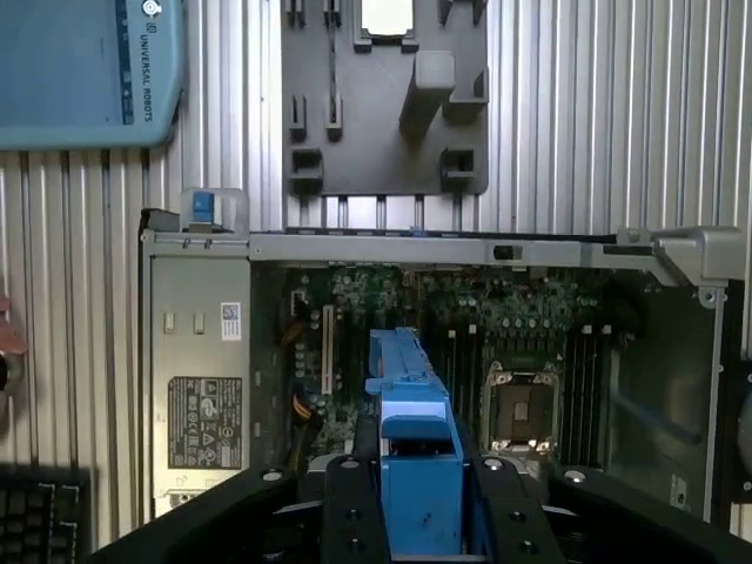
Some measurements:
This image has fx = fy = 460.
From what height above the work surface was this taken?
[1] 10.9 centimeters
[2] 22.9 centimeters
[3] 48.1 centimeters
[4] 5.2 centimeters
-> [3] 48.1 centimeters
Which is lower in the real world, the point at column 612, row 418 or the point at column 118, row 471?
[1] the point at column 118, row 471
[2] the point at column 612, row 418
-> [1] the point at column 118, row 471
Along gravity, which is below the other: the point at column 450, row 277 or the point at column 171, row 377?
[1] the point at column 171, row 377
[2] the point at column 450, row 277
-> [2] the point at column 450, row 277
